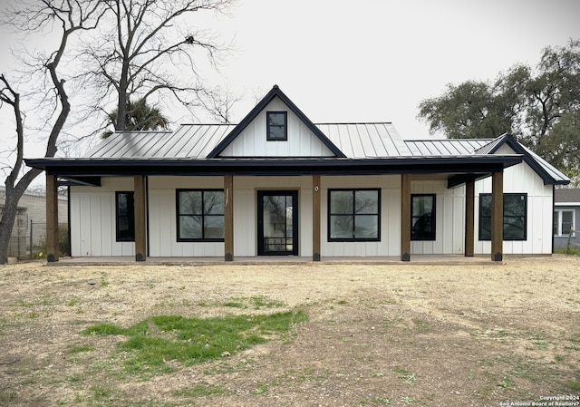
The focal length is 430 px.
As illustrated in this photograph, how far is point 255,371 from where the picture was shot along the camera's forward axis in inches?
152

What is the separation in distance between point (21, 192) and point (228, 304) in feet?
42.6

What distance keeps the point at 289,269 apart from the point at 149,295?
13.2 ft

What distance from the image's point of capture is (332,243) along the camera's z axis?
13047 mm

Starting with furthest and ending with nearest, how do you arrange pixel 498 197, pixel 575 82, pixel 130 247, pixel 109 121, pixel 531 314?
1. pixel 575 82
2. pixel 109 121
3. pixel 130 247
4. pixel 498 197
5. pixel 531 314

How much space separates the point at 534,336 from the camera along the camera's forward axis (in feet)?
16.1

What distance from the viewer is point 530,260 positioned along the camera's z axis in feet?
42.8

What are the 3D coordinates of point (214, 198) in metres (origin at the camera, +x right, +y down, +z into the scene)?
(-2.33, -0.17, 13.12)

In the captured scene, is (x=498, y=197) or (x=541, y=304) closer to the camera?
(x=541, y=304)

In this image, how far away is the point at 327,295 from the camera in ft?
24.0

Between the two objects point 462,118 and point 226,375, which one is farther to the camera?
point 462,118

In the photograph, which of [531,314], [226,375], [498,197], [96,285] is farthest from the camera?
[498,197]

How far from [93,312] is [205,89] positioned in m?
18.9

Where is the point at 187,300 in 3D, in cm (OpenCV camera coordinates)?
(-167, 157, 690)

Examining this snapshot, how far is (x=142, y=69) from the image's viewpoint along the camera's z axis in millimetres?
22375

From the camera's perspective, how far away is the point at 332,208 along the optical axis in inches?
517

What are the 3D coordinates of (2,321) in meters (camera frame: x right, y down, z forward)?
(-3.84, 1.57, 5.68)

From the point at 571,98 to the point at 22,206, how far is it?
33184 millimetres

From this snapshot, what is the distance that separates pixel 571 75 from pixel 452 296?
28510 mm

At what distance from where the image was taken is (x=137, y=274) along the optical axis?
9.87 metres

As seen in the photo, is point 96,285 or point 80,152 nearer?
point 96,285

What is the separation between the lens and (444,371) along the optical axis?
152 inches

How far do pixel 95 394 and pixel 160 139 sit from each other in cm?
1175
